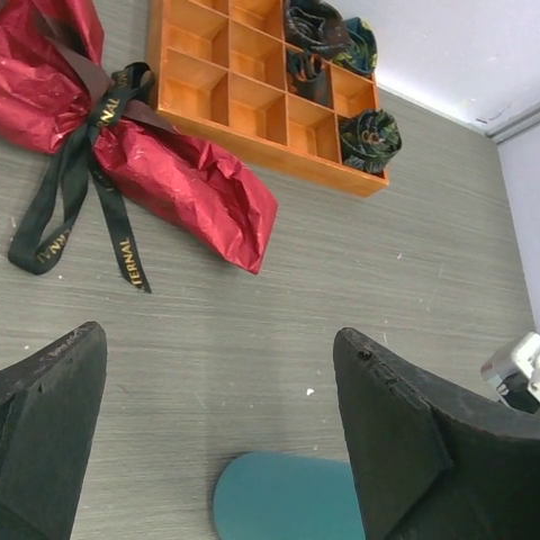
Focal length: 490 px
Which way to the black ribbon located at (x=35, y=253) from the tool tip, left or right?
left
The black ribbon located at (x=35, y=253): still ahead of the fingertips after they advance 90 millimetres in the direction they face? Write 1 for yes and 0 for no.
1
